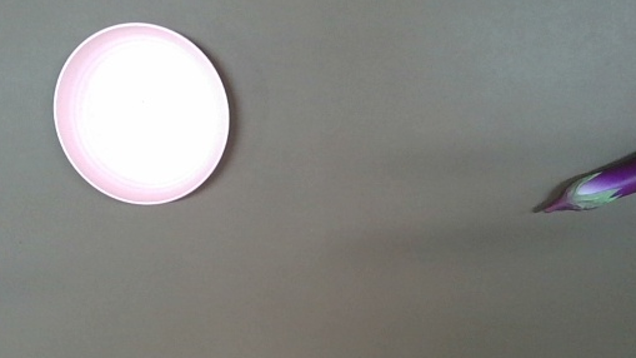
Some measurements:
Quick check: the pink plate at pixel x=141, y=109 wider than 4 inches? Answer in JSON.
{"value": true}
